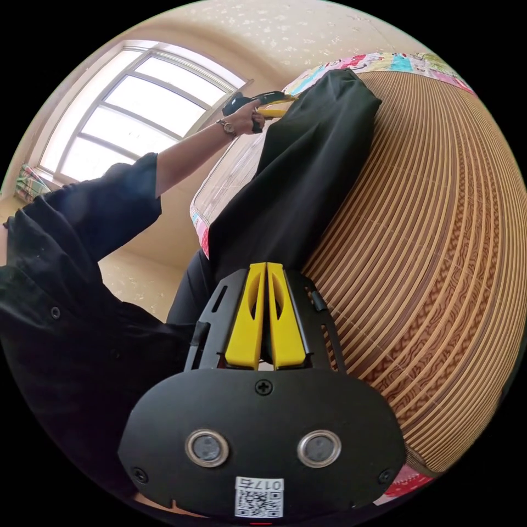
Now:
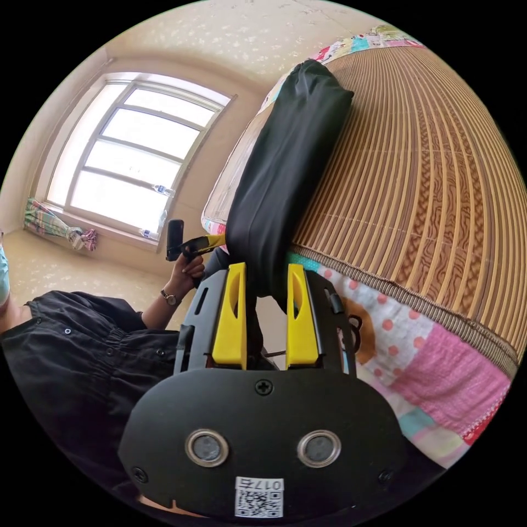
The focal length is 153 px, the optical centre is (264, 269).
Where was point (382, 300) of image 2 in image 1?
hidden
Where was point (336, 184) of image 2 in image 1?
[340, 259]
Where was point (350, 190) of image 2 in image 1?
[351, 277]
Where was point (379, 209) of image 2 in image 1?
[371, 316]
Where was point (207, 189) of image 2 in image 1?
[203, 173]
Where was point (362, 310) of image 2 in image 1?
hidden
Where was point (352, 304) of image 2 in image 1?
hidden
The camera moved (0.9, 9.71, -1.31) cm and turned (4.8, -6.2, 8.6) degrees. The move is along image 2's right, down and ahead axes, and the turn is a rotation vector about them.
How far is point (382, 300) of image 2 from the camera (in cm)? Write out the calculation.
In image 1: hidden, so can't triangulate
Depth by eye: about 10.4 cm
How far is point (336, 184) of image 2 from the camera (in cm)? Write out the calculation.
In image 1: (340, 259)
Lens distortion: too large to triangulate
Depth by eye: about 16.8 cm
